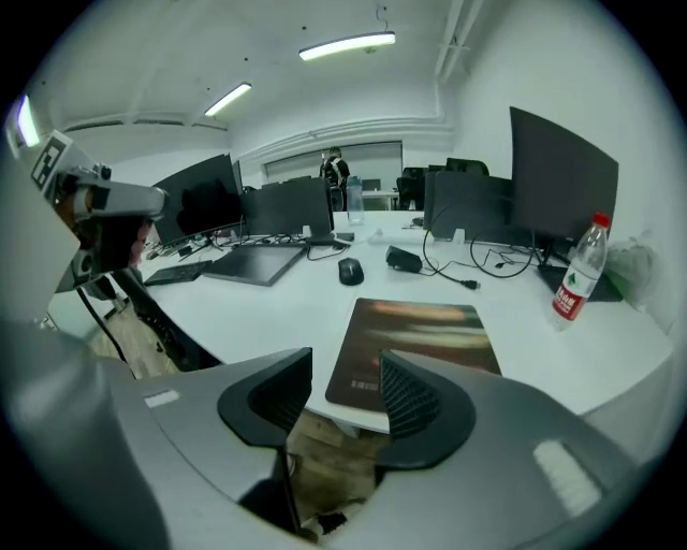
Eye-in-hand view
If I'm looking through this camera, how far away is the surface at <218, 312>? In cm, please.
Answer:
32.2
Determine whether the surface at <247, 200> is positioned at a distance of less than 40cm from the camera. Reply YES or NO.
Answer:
NO
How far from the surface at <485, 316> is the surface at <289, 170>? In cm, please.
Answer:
467.7
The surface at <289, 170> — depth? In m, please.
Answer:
3.670
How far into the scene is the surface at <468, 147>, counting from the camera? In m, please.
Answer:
1.772
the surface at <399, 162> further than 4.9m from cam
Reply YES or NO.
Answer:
NO
